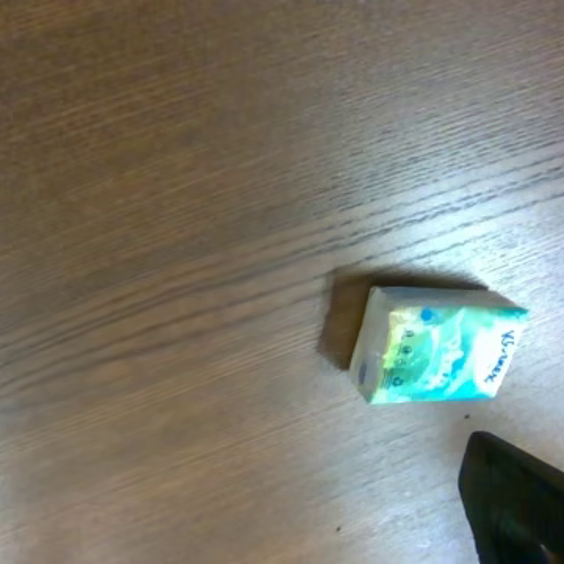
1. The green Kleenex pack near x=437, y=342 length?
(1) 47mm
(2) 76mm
2
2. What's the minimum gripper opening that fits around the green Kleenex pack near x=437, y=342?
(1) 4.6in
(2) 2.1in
2
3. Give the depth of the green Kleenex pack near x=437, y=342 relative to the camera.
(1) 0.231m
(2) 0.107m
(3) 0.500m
1
